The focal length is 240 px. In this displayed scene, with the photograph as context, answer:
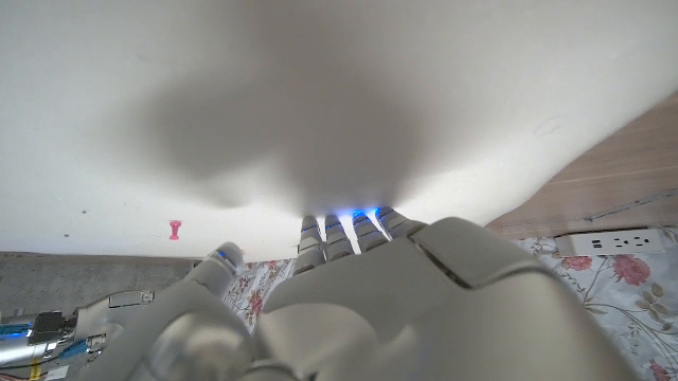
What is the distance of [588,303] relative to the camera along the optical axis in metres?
0.53

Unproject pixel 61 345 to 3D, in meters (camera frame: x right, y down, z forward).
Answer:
(-0.388, 0.197, 0.340)

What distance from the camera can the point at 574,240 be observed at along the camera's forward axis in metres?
0.51

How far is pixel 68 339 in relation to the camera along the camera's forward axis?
0.34m

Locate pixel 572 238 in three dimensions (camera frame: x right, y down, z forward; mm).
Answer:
(519, 85, 516)

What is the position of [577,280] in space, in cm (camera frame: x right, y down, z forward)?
(56.2, 18.0, 54.6)

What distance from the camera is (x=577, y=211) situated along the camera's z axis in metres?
0.29

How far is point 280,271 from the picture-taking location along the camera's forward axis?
85.2 centimetres

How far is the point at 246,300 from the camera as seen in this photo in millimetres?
891

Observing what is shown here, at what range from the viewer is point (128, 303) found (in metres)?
0.42

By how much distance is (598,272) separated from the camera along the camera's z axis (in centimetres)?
53.7

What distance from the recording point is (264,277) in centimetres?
87.7
